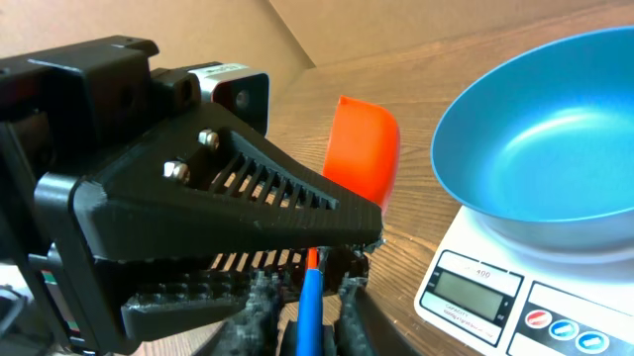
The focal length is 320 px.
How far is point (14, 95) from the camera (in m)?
0.069
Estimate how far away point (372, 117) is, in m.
0.120
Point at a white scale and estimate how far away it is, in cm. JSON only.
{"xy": [520, 305], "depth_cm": 22.9}
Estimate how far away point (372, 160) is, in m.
0.114
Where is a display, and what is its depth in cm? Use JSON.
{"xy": [457, 288], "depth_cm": 26.6}
